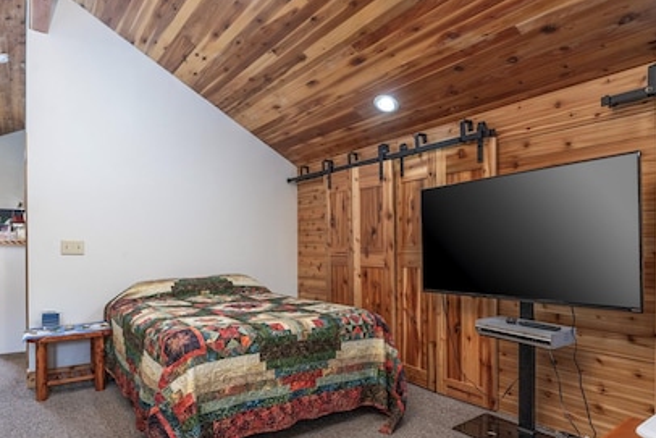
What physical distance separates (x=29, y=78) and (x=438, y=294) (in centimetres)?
363

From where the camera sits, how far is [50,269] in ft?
11.3

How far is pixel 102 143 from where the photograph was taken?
378 cm

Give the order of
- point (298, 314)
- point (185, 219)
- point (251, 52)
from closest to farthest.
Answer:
point (298, 314), point (251, 52), point (185, 219)

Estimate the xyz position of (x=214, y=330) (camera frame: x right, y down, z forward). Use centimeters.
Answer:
(-62, 60, 232)

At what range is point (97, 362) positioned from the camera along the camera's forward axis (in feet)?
10.7

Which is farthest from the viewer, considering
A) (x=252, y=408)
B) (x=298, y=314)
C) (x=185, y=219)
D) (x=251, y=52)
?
(x=185, y=219)

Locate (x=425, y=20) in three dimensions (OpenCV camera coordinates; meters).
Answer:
(0.53, -1.10, 2.59)

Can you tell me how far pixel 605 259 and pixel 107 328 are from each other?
3.29 m

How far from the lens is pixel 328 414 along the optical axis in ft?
9.05

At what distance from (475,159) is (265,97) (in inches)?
73.5

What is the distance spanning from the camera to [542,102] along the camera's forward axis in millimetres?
2802

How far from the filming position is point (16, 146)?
23.2 ft

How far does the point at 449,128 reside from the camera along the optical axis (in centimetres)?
331

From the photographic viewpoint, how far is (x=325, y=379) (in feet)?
8.55

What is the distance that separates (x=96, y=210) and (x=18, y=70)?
200 cm

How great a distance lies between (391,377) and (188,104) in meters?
3.11

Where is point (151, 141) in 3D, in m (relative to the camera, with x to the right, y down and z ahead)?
(-1.64, -0.71, 4.04)

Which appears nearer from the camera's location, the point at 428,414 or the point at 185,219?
the point at 428,414

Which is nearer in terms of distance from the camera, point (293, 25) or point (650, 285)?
point (650, 285)

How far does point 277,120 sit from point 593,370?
312 cm

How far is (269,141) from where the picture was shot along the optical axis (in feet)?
15.2

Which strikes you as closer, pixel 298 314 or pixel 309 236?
pixel 298 314
